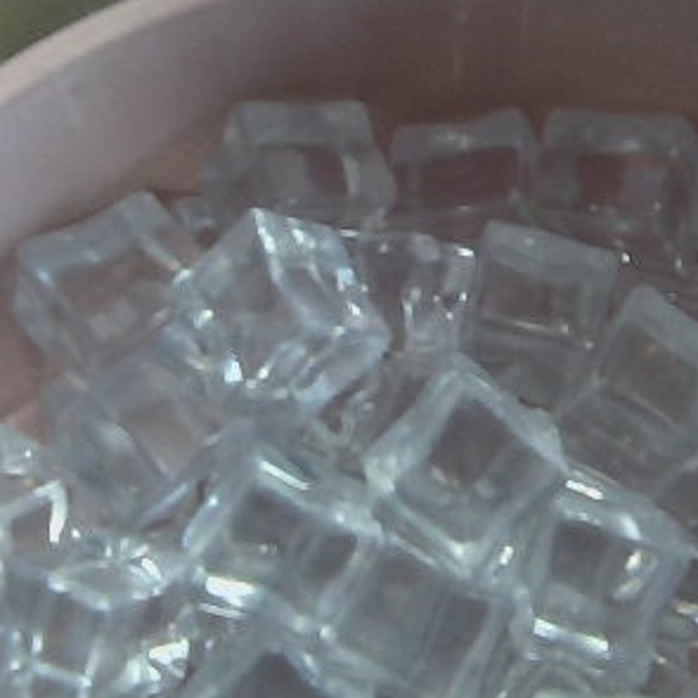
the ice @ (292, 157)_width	0.018 m
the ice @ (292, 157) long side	0.029 m
